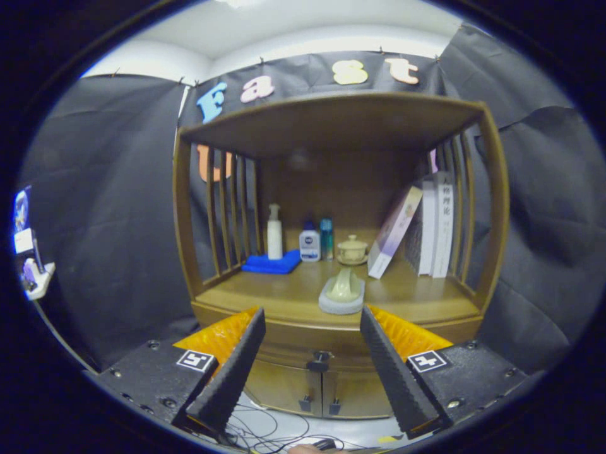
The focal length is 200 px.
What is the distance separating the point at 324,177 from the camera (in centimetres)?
59.3

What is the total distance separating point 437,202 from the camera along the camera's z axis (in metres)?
0.36

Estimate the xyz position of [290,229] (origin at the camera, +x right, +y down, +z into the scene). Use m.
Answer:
(-0.042, 0.010, 0.650)

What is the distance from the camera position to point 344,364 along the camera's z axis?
0.26 m

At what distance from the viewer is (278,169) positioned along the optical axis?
62.4 cm

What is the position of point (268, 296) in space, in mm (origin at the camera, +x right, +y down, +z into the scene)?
(-70, 157, 376)

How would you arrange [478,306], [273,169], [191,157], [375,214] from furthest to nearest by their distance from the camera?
[191,157], [273,169], [375,214], [478,306]

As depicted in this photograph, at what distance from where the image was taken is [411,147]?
0.46m

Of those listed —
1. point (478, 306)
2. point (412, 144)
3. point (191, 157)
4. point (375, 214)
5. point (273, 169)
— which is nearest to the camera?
point (478, 306)

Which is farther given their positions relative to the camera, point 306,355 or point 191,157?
point 191,157

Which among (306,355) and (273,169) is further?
(273,169)

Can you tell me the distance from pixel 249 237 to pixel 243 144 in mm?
310

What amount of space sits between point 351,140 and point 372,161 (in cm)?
13.0

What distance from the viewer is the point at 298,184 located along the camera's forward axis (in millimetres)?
617

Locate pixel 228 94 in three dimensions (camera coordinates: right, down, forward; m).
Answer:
(-0.518, -1.016, 0.993)

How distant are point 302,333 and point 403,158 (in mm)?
575

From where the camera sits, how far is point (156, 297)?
869 millimetres

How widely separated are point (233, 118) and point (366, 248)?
1.723ft

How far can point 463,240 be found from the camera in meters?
0.32

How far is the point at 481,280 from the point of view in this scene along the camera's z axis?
22.4 cm

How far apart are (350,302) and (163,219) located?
3.766 feet

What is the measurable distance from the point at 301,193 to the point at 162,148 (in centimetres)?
105.1

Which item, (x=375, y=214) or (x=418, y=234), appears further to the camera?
(x=375, y=214)
